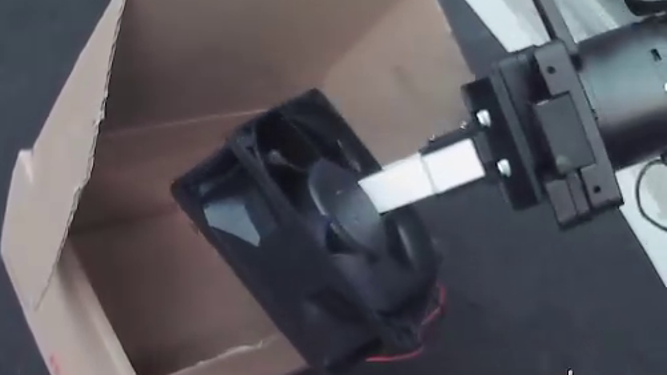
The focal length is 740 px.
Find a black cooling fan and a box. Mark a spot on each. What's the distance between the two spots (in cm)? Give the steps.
Black cooling fan: at (340, 273), depth ≈ 23.1 cm
Box: at (148, 329), depth ≈ 40.7 cm
Offset in the image plane ≈ 9.6 cm
Depth offset = 40.7 − 23.1 = 17.6 cm
Straight-line distance = √(offset in the image plane² + depth offset²) = √(9.6² + 17.6²) = 20.0 cm
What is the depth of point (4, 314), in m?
0.373
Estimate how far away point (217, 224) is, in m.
0.236
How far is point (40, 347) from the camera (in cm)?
37.1
